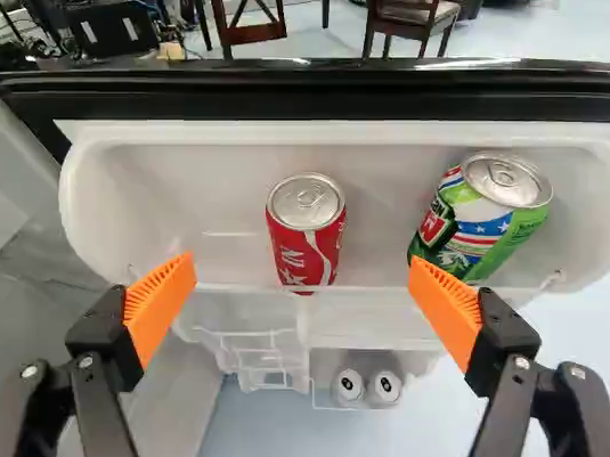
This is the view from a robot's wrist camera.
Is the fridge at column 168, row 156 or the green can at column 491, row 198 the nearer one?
The closer one is the green can.
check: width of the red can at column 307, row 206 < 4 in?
Yes.
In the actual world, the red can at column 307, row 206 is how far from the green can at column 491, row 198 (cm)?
Estimated: 11.3 cm.
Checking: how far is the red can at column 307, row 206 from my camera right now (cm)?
I'd say 18.5 cm.
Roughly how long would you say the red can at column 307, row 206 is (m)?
0.091 m end to end.
